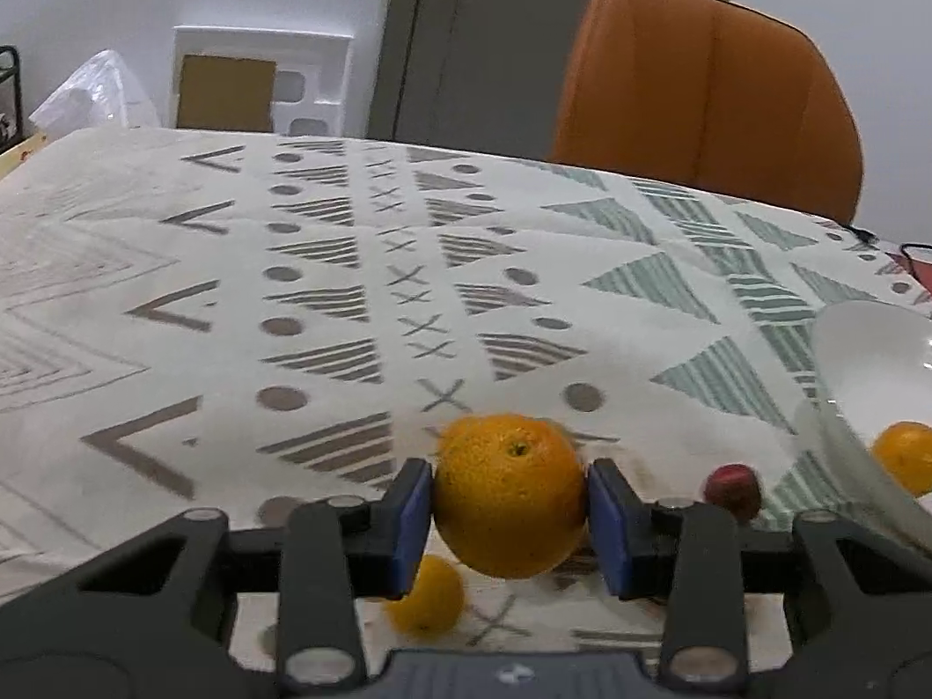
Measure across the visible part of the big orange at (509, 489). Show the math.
Real size ~ 3.6 cm
Opposite edges: (509, 415), (509, 577)
Size in pixels = 577 - 415 = 162 px
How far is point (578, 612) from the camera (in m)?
0.198
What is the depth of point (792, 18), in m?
1.357
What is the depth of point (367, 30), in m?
1.486
